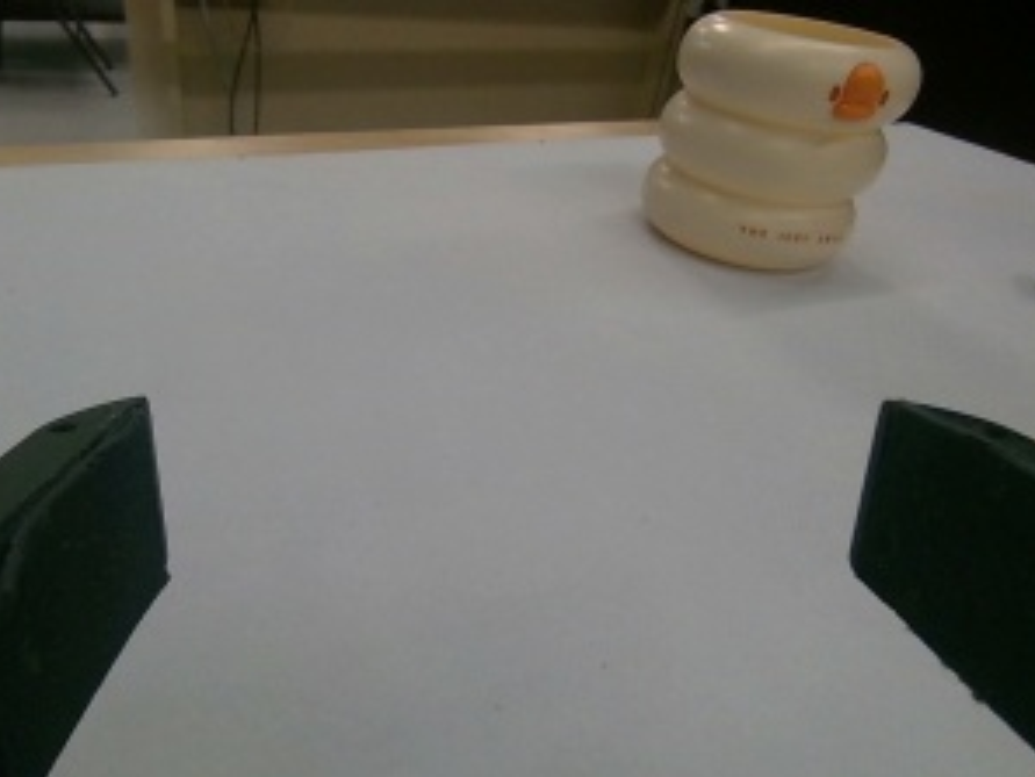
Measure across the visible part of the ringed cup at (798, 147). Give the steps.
True size ~ 9.6 cm
Opposite edges: (665, 114), (878, 167)
Apparent size = sqrt((878 - 665)**2 + (167 - 114)**2) = 219 px
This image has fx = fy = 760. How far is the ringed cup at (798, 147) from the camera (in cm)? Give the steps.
Distance = focal length * true size / apparent size = 760 * 9.6 / 219 = 33.3 cm
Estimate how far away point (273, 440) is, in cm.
21.9
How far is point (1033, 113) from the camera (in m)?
1.151
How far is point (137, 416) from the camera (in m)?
0.091
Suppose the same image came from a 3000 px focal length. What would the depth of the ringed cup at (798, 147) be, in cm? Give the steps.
Distance = focal length * true size / apparent size = 3000 * 9.6 / 219 = 131.5 cm
